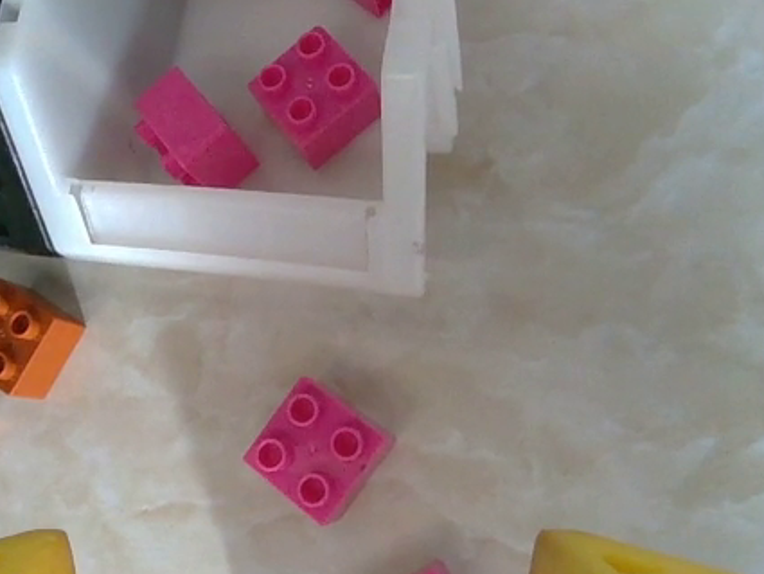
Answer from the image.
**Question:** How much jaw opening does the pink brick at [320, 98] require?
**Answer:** 0.031 m

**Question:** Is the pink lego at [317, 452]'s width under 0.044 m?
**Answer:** Yes

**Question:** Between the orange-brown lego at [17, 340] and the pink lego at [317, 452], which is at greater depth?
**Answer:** The orange-brown lego

